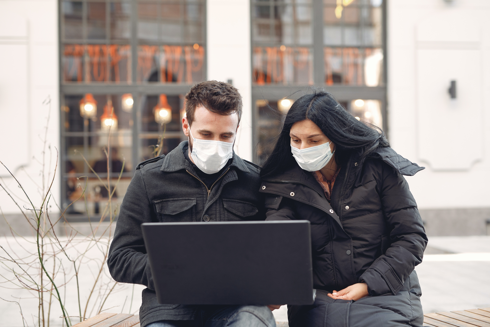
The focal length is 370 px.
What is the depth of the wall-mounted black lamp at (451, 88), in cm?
688.7
